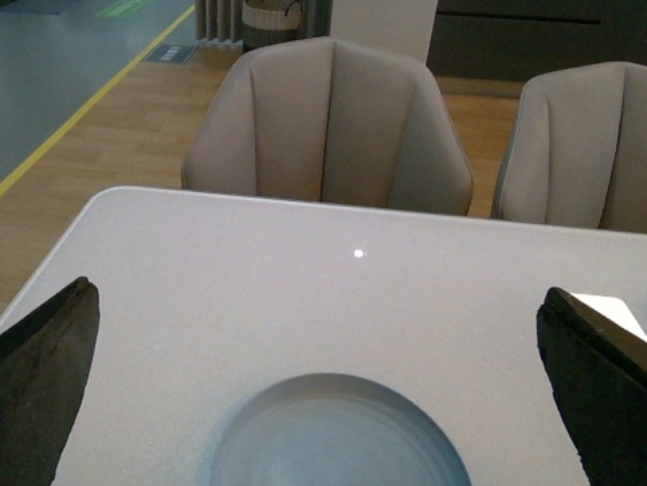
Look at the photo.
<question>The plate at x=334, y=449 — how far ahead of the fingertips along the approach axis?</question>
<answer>about 20.4 cm</answer>
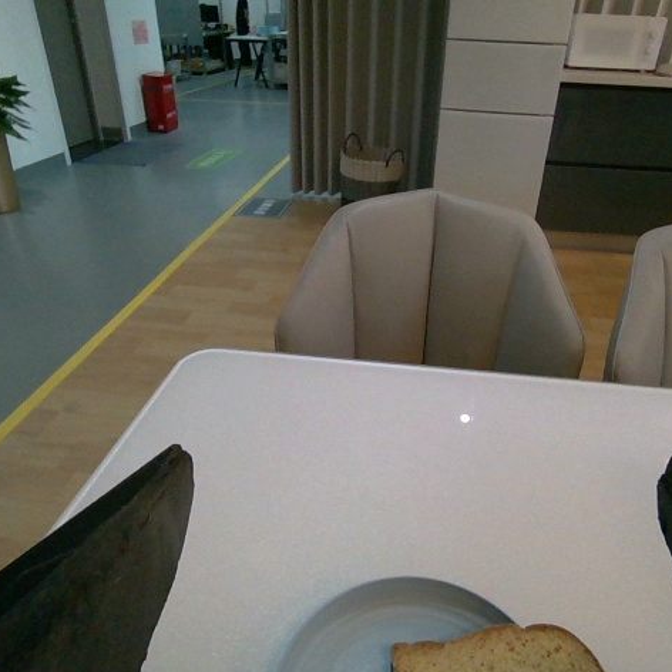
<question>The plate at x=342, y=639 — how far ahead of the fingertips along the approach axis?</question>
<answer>about 19.1 cm</answer>
